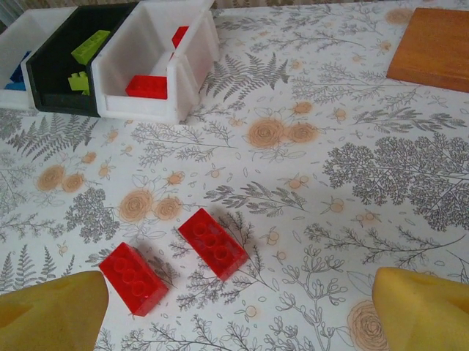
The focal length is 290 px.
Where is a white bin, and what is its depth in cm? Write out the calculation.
Pixel: (141, 47)
Edge pixels: (93, 61), (213, 61)
Apparent size = 213 - 93 = 120 px
Real size ~ 16.2 cm
Depth = focal length * real size / apparent size = 290 * 16.2 / 120 = 39.1 cm
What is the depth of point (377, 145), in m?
0.300
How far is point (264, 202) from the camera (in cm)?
29.4
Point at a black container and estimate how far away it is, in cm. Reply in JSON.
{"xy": [53, 63], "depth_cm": 42.2}
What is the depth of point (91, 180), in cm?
36.3
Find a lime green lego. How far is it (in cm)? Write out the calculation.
Pixel: (83, 53)
Edge pixels: (76, 60), (106, 31)
Apparent size = sqrt((106 - 76)**2 + (60 - 31)**2) = 42 px
Real size ~ 6.8 cm
Depth = focal length * real size / apparent size = 290 * 6.8 / 42 = 47.0 cm
